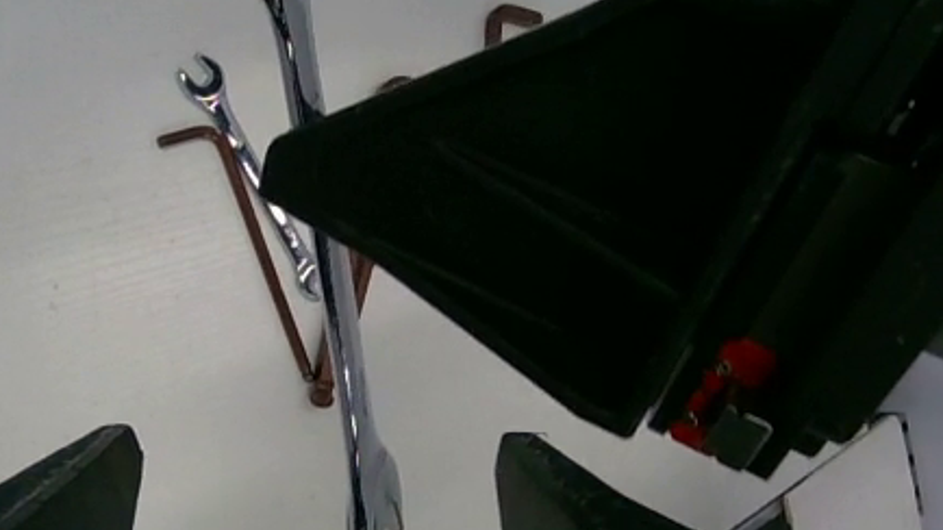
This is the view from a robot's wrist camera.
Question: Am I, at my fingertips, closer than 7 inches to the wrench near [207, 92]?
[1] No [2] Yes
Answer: [1]

